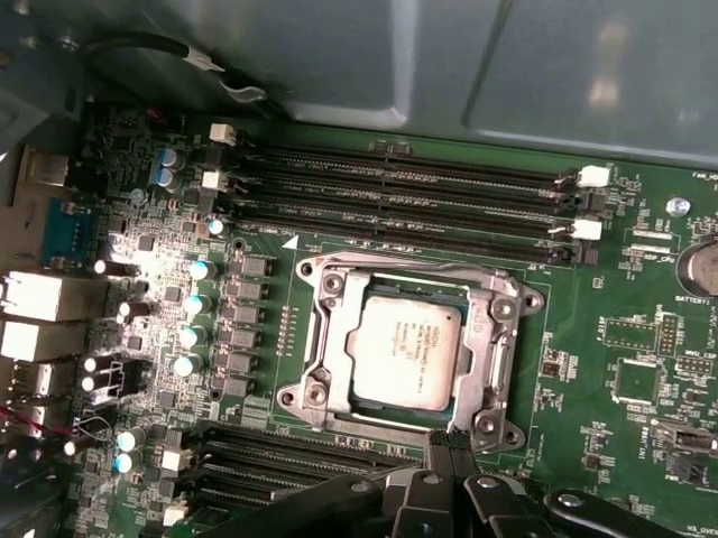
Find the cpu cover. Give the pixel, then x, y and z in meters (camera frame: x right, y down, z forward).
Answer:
(493, 371), at (0.054, 0.038, 0.177)

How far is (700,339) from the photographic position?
0.573 feet

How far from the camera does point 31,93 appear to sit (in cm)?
14.6

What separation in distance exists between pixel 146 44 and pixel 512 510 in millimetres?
169

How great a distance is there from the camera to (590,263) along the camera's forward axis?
0.163m

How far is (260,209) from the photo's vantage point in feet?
0.635

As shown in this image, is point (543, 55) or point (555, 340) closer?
point (543, 55)

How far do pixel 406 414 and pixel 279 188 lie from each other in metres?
0.109

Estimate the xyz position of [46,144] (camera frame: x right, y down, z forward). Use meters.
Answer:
(-0.129, -0.055, 0.182)

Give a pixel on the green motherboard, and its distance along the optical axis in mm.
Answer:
[628, 336], 177 mm

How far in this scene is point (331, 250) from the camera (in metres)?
0.191

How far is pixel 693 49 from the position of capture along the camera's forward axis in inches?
4.33

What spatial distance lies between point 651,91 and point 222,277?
169 millimetres

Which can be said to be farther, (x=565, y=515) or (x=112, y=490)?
(x=112, y=490)

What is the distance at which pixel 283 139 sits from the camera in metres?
0.195

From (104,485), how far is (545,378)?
0.646 feet

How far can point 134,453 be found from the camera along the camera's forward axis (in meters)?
0.190

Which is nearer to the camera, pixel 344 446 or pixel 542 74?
pixel 542 74

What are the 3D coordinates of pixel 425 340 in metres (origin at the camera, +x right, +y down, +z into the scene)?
(0.027, 0.025, 0.177)
